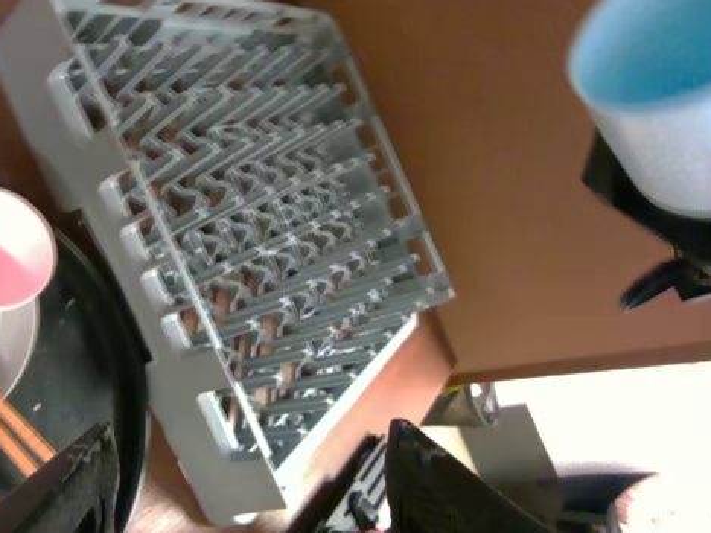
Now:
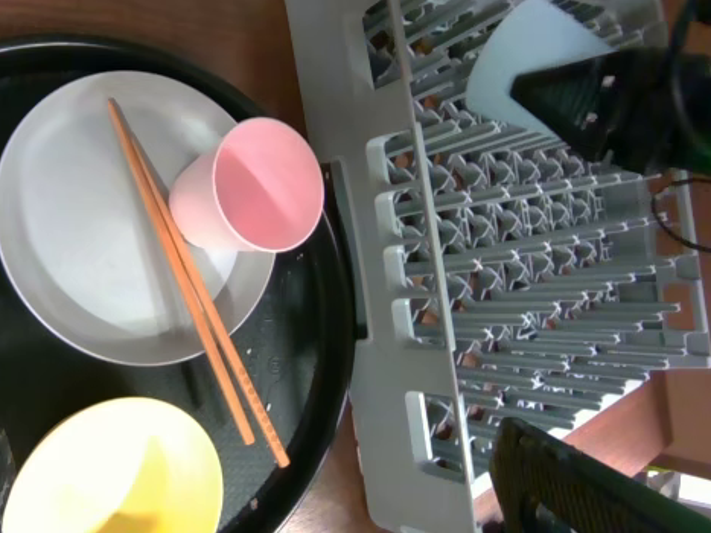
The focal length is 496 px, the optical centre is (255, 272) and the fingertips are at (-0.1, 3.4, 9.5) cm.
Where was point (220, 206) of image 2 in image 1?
out of view
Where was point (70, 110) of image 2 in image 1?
out of view
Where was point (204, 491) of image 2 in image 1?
out of view
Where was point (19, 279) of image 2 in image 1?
out of view
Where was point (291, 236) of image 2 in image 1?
[29, 288]
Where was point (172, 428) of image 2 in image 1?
out of view
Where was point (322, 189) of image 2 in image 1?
[50, 238]
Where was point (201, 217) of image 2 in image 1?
out of view
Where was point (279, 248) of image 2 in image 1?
[20, 302]
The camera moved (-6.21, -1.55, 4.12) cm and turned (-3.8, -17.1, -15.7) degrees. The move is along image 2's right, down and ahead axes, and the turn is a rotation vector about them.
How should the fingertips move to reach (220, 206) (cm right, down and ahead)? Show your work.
Same point in image 1: out of view, so can't triangulate
Depth by eye ~ 26.0 cm
Right of the camera = (x - centre x) * depth / focal length = (220 - 255) * 26.0 / 496 = -1.8 cm
Down from the camera = (y - centre y) * depth / focal length = (206 - 272) * 26.0 / 496 = -3.5 cm
From the fingertips = (right, down, depth) - fingertips = (-1.8, -3.5, 26.0) - (-0.1, 3.4, 9.5) = (-1.7, -6.9, 16.5) cm
Between the fingers? no
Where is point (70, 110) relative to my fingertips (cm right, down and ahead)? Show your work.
Same point in image 1: out of view, so can't triangulate
Depth by eye ~ 30.1 cm
Right of the camera = (x - centre x) * depth / focal length = (70 - 255) * 30.1 / 496 = -11.2 cm
Down from the camera = (y - centre y) * depth / focal length = (110 - 272) * 30.1 / 496 = -9.8 cm
From the fingertips = (right, down, depth) - fingertips = (-11.2, -9.8, 30.1) - (-0.1, 3.4, 9.5) = (-11.1, -13.2, 20.6) cm
Between the fingers? no
